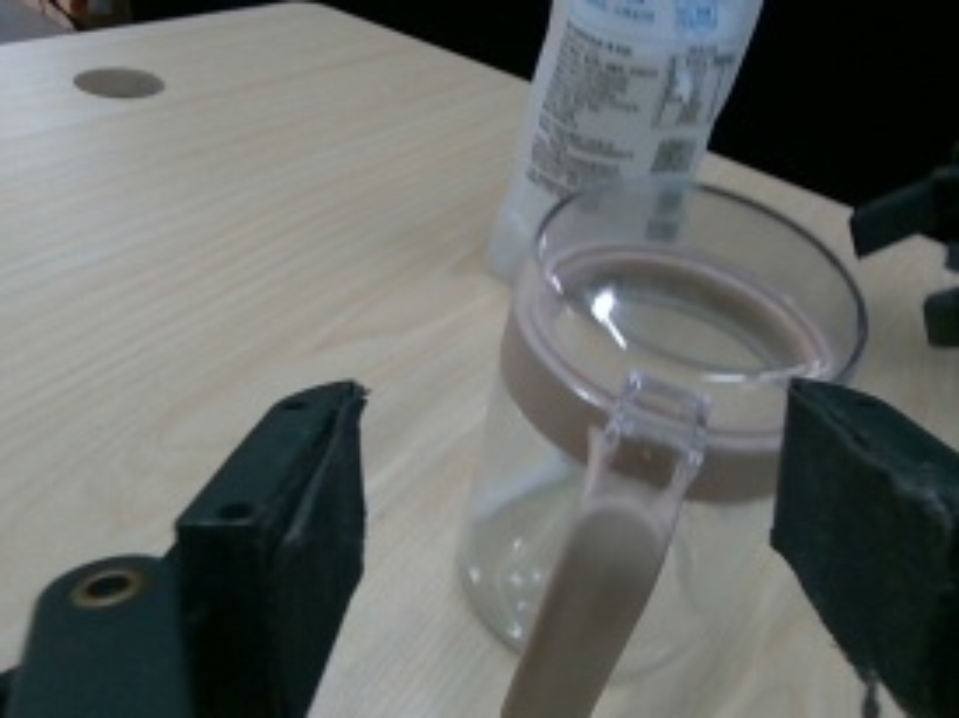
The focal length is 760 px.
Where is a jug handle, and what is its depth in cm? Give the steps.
Position in the image: (603, 576)
Opposite edges: (560, 558), (654, 587)
Size in pixels = sqrt((654 - 560)**2 + (587 - 558)**2) = 98 px
Actual size ~ 1.8 cm
Depth = focal length * actual size / size in pixels = 760 * 1.8 / 98 = 14.0 cm
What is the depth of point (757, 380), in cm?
14.8
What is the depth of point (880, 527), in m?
0.078
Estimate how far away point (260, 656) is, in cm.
7.0
